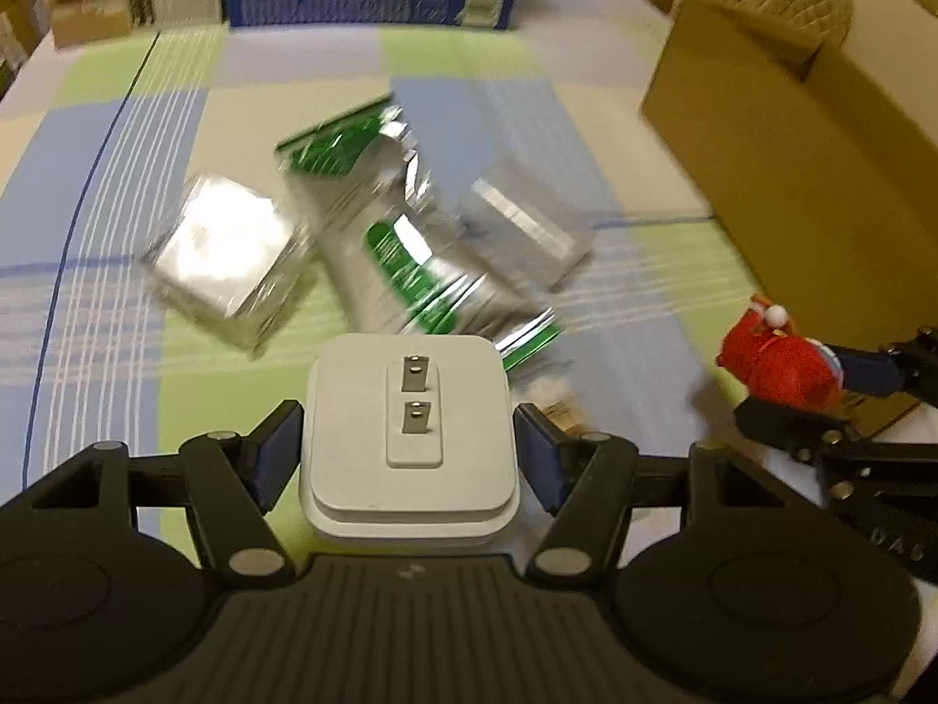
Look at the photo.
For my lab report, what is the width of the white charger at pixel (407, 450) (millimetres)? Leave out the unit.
53
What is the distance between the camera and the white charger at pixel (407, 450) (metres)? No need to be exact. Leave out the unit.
0.12
